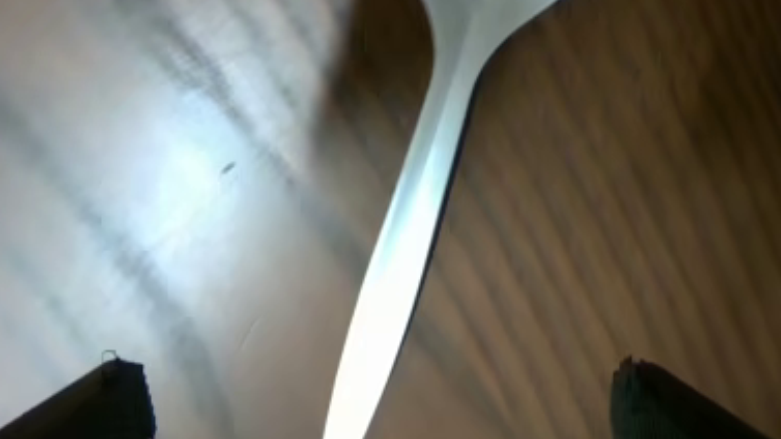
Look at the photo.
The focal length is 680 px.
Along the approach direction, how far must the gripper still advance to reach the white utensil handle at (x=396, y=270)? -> Approx. 4.7 centimetres.
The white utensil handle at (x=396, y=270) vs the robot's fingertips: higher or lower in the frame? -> Higher.
